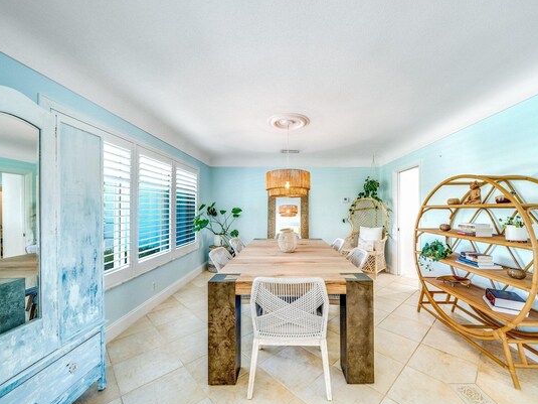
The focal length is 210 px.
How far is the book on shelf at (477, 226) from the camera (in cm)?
209.3
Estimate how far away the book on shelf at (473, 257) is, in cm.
201.6
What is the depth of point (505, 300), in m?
1.792
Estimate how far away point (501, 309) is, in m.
1.748
